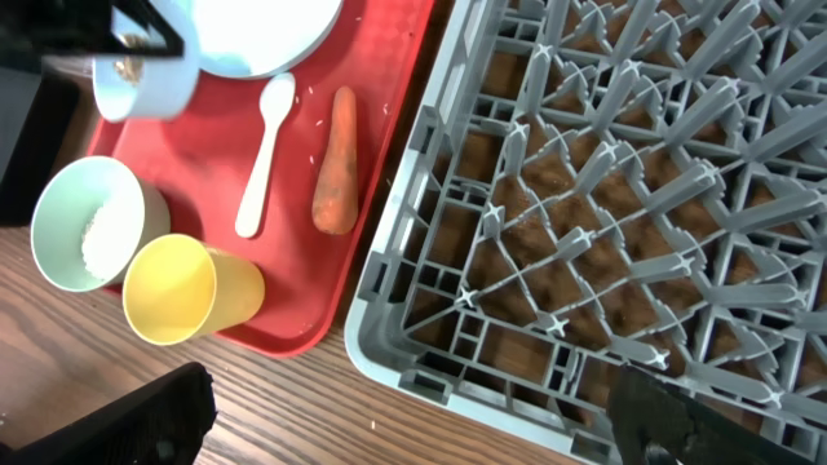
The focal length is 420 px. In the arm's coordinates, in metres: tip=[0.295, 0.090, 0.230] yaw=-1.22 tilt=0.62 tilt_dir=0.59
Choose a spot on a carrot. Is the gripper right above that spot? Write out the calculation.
Carrot: pixel (337, 186)
Where the gripper would land: (460, 330)
Error right in the picture ≈ -0.094 m
Error up in the picture ≈ 0.109 m
Picture right, in the arm's axes = (cos(yaw), sin(yaw)) = (cos(-1.22), sin(-1.22)) = (0.344, -0.939)
Picture up, in the arm's axes = (-sin(yaw), cos(yaw)) = (0.939, 0.344)
Move = error right * picture right + error up * picture up = -0.094 * (0.344, -0.939) + 0.109 * (0.939, 0.344) = (0.070, 0.126) m
Target = tip + move = (0.295, 0.090) + (0.070, 0.126) = (0.365, 0.216) m
Distance to move = sqrt(0.070^2 + 0.126^2) = 0.144 m
Lined up (within 0.02 m)? 0.144 >= 0.02, so no
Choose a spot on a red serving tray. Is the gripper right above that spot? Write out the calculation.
Red serving tray: pixel (190, 154)
Where the gripper would land: (460, 330)
Error right in the picture ≈ -0.258 m
Error up in the picture ≈ 0.158 m
Picture right, in the arm's axes = (cos(yaw), sin(yaw)) = (cos(-1.22), sin(-1.22)) = (0.344, -0.939)
Picture up, in the arm's axes = (-sin(yaw), cos(yaw)) = (0.939, 0.344)
Move = error right * picture right + error up * picture up = -0.258 * (0.344, -0.939) + 0.158 * (0.939, 0.344) = (0.060, 0.297) m
Target = tip + move = (0.295, 0.090) + (0.060, 0.297) = (0.355, 0.387) m
Distance to move = sqrt(0.060^2 + 0.297^2) = 0.303 m
Lined up (within 0.02 m)? 0.303 >= 0.02, so no
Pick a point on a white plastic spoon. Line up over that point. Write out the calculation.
White plastic spoon: pixel (279, 89)
Where the gripper would land: (460, 330)
Error right in the picture ≈ -0.163 m
Error up in the picture ≈ 0.212 m
Picture right, in the arm's axes = (cos(yaw), sin(yaw)) = (cos(-1.22), sin(-1.22)) = (0.344, -0.939)
Picture up, in the arm's axes = (-sin(yaw), cos(yaw)) = (0.939, 0.344)
Move = error right * picture right + error up * picture up = -0.163 * (0.344, -0.939) + 0.212 * (0.939, 0.344) = (0.143, 0.226) m
Target = tip + move = (0.295, 0.090) + (0.143, 0.226) = (0.438, 0.316) m
Distance to move = sqrt(0.143^2 + 0.226^2) = 0.267 m
Lined up before moving (within 0.02 m)? 0.267 >= 0.02, so no
